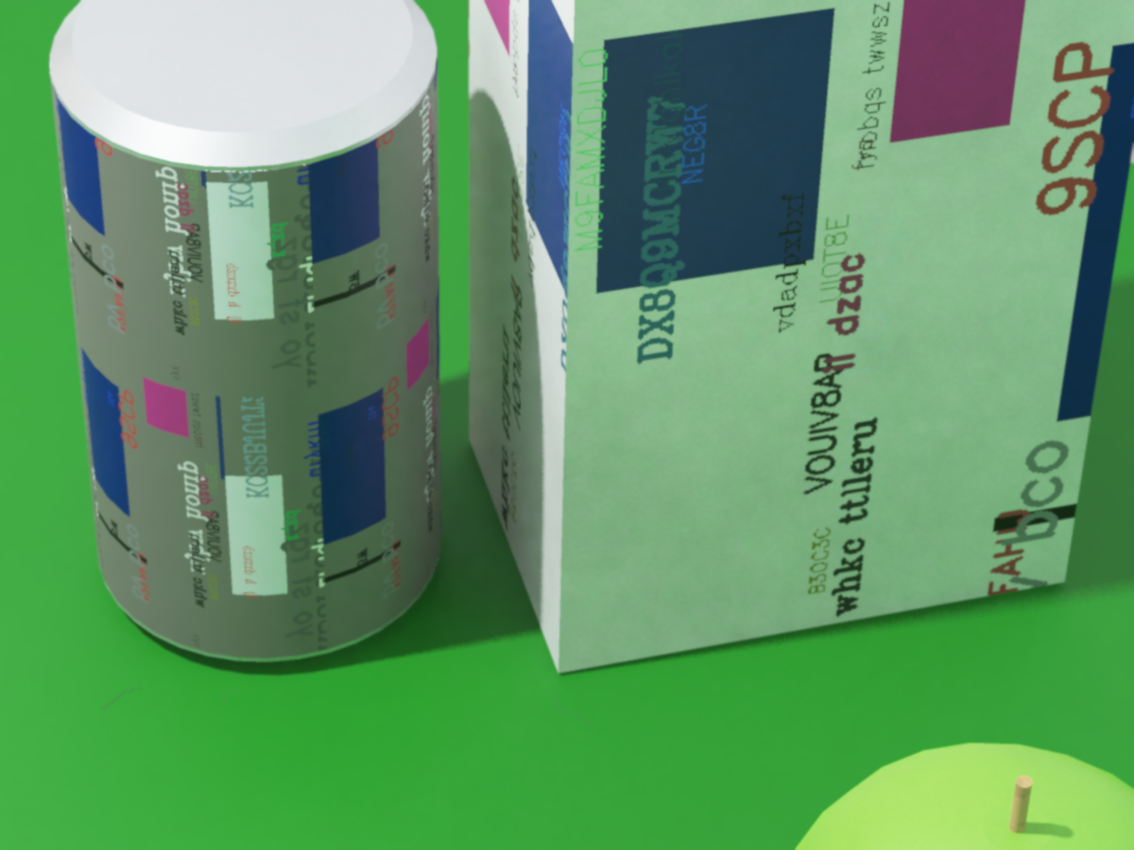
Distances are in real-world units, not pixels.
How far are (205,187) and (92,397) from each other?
0.222 ft

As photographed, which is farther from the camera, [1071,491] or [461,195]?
[461,195]

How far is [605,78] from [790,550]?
0.119m

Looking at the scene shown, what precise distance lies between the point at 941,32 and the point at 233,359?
0.133 meters

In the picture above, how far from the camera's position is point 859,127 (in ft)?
1.857

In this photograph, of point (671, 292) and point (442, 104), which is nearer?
point (671, 292)

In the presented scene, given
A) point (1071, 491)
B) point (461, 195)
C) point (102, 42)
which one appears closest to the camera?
point (102, 42)

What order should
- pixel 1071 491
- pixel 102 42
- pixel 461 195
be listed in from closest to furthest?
pixel 102 42, pixel 1071 491, pixel 461 195

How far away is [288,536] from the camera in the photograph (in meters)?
0.608

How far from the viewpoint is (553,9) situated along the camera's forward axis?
54.9 centimetres

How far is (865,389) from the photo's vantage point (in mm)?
606

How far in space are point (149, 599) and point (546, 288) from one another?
0.101 meters

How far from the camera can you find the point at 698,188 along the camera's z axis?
1.854 ft

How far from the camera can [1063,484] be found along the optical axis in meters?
0.635

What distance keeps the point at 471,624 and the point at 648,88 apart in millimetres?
135

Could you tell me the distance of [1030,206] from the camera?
58.8 centimetres

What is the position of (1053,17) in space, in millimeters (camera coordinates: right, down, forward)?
(81, -68, 562)

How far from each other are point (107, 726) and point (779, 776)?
0.123 metres

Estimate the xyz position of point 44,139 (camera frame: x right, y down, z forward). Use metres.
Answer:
(-0.117, -0.064, 0.758)

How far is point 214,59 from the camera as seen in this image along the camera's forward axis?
22.43 inches

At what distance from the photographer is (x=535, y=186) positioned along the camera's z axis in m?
0.583

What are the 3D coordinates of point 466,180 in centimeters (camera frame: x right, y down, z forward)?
(-2.2, -5.4, 74.9)

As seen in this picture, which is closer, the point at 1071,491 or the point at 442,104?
the point at 1071,491
